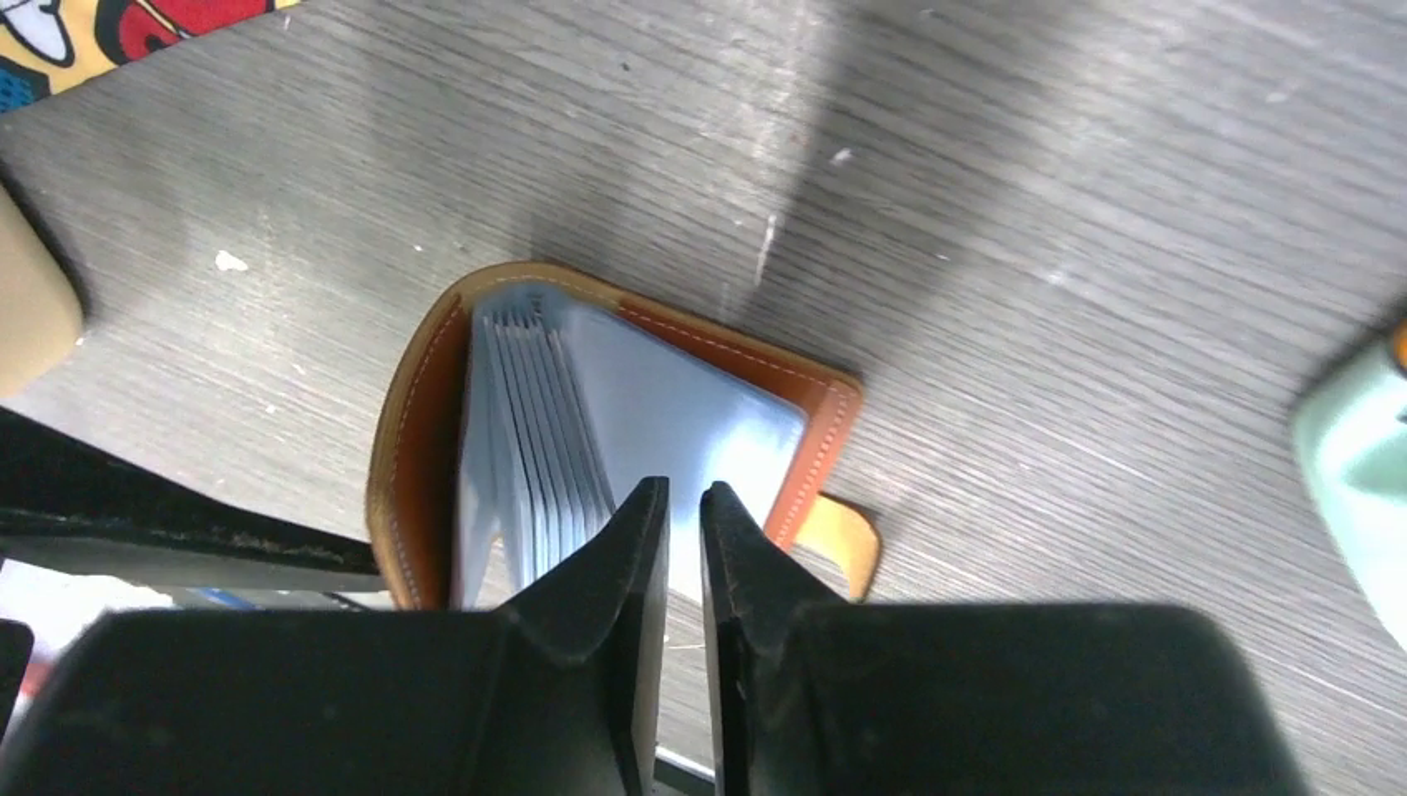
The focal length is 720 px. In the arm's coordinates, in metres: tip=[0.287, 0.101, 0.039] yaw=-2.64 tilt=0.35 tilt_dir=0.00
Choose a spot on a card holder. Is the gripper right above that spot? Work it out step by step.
Card holder: pixel (412, 476)
Spot straight below the gripper: (702, 445)
Offset right in the image ≈ -0.047 m
Offset up in the image ≈ 0.011 m (measured parallel to the ground, though from here the point appears below the landing spot)
Image right, in the arm's axes = (cos(yaw), sin(yaw)) = (cos(-2.64), sin(-2.64)) = (-0.877, -0.481)
Image up, in the arm's axes = (-sin(yaw), cos(yaw)) = (0.481, -0.877)
Move = offset right · image right + offset up · image up = -0.047 · (-0.877, -0.481) + 0.011 · (0.481, -0.877) = (0.047, 0.013) m
Goal = tip + move = (0.287, 0.101) + (0.047, 0.013) = (0.334, 0.114) m
Distance to move = √(0.047² + 0.013²) = 0.049 m
Lined up (within 0.02 m)? 0.049 ≥ 0.02, so no
